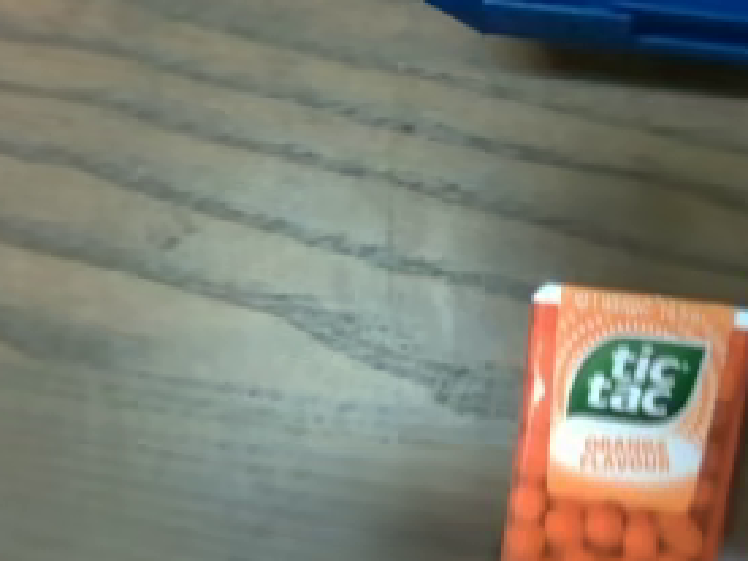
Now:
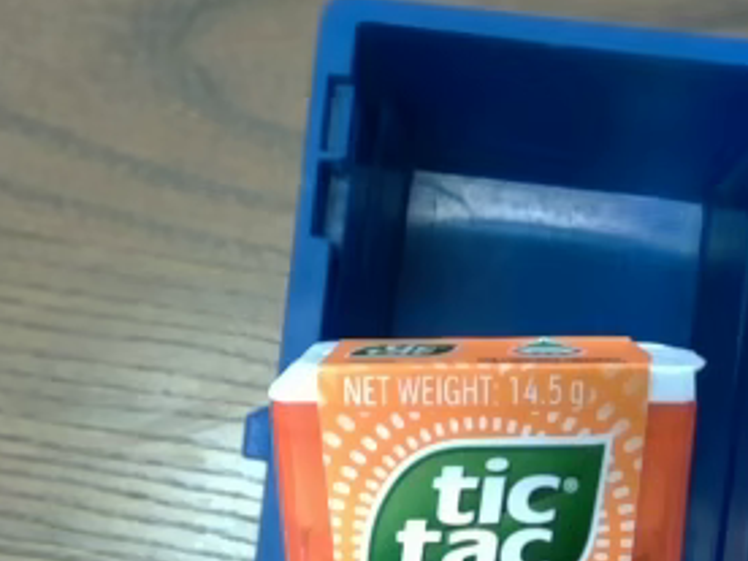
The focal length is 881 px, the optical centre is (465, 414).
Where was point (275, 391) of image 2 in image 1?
moved
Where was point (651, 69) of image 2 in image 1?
out of view
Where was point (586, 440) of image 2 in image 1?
moved
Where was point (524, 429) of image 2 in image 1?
moved
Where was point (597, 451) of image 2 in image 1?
moved
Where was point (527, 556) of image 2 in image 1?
moved
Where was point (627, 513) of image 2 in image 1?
moved
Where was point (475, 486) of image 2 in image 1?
moved
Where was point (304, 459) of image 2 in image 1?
moved
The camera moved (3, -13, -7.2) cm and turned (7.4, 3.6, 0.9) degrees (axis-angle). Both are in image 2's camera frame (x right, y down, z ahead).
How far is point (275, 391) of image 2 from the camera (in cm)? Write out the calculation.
Match in image 1: it moved, so can't triangulate
Depth ~ 7.9 cm
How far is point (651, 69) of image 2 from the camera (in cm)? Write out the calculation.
Match in image 1: out of view, so can't triangulate
Depth ~ 16.4 cm
